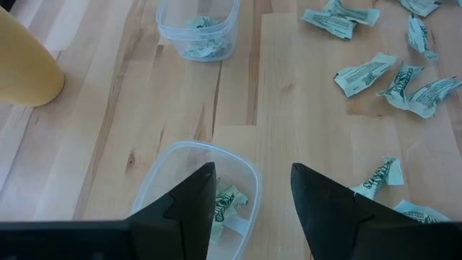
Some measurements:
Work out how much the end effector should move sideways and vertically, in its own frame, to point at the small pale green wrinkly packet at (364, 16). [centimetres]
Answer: 13.7 to the right; 8.8 up
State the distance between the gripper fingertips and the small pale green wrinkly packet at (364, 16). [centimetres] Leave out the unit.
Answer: 25.1
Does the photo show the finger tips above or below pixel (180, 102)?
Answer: below
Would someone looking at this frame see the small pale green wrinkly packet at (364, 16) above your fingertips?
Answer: yes
